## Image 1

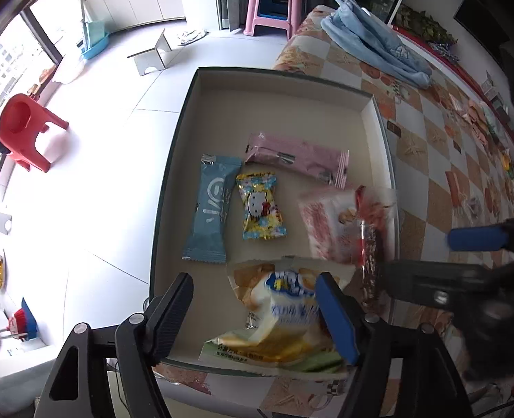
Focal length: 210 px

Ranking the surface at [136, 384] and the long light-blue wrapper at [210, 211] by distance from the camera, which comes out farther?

The long light-blue wrapper at [210, 211].

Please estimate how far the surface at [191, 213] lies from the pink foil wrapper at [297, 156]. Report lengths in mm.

About 115 mm.

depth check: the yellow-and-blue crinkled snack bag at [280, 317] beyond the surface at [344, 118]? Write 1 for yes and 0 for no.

0

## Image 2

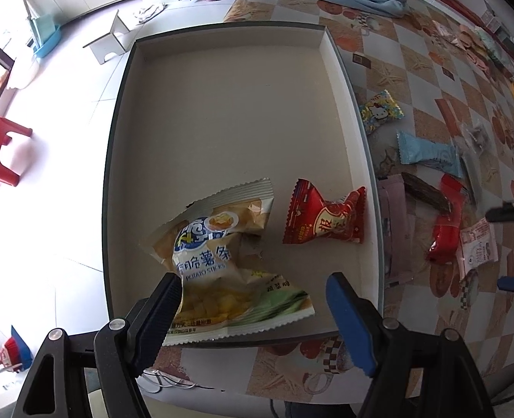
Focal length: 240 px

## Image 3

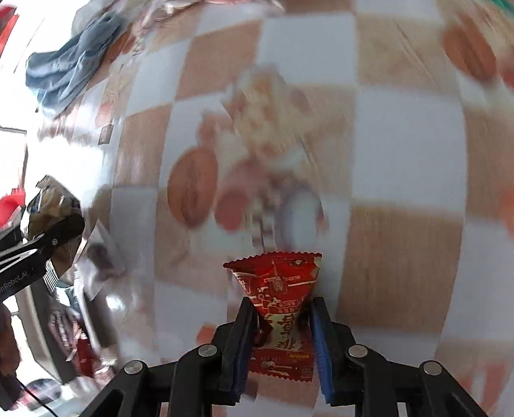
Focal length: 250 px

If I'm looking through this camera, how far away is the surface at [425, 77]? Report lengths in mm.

About 97 mm.

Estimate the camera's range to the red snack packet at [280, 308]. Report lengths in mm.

About 100 mm.

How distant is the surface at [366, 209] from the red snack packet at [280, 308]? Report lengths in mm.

About 62 mm.

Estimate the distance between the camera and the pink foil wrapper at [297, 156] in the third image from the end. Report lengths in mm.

About 201 mm.

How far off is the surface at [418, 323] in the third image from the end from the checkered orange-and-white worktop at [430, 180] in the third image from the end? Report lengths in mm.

About 194 mm.

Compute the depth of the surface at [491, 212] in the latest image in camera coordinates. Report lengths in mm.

About 82 mm.

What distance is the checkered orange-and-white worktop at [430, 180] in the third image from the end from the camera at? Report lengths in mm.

About 222 mm.

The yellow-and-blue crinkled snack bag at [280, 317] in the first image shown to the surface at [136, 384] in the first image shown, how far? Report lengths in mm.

About 94 mm.

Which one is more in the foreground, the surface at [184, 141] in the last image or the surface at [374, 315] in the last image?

The surface at [374, 315] in the last image.

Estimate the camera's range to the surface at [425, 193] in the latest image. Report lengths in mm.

About 98 mm.

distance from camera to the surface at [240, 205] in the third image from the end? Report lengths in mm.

About 193 mm.

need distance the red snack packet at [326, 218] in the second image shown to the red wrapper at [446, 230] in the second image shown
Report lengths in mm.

About 142 mm.

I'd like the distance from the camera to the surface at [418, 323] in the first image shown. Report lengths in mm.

About 174 mm.

